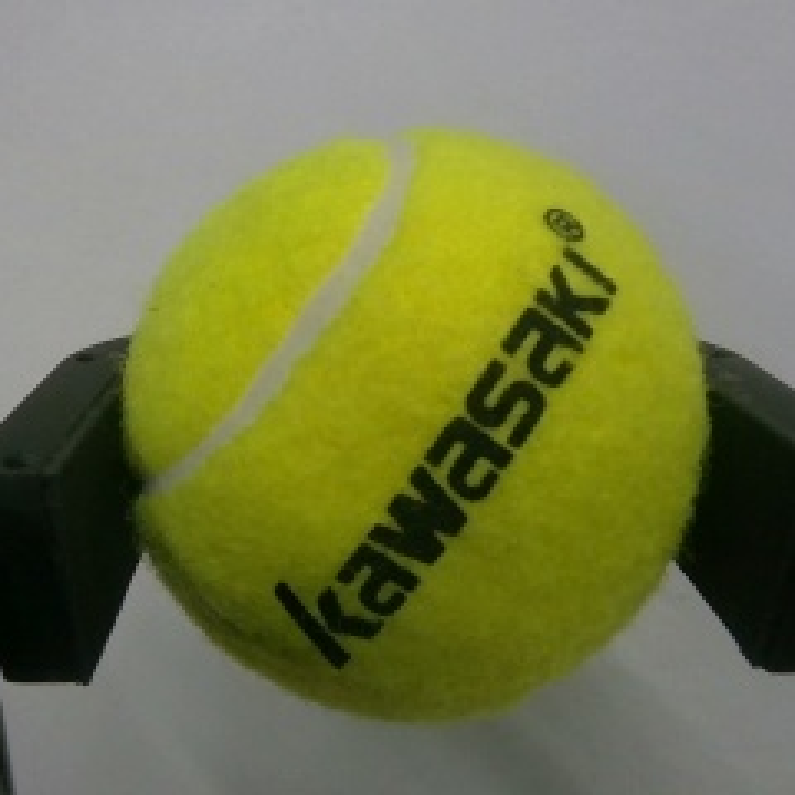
Tell me if the tennis ball would slide into a 0.04 m opening without touching the sides.
A: Yes
B: No

B

